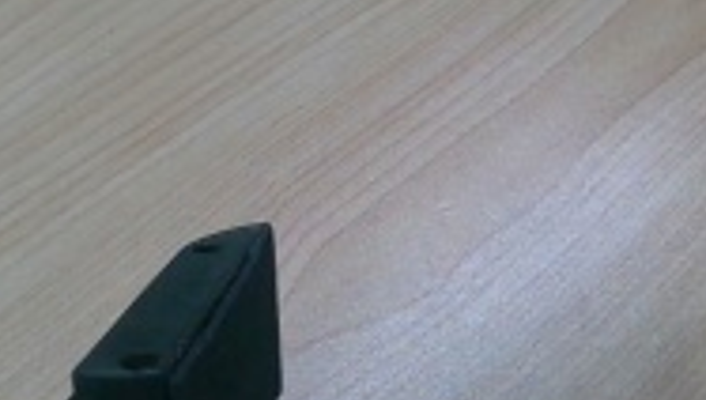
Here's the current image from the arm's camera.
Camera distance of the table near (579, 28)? About 7.2 in.
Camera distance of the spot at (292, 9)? About 7.8 in.
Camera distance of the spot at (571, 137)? About 6.4 in.
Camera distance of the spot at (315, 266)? About 5.9 in.
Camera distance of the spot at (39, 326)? About 5.9 in.
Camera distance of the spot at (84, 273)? About 6.2 in.
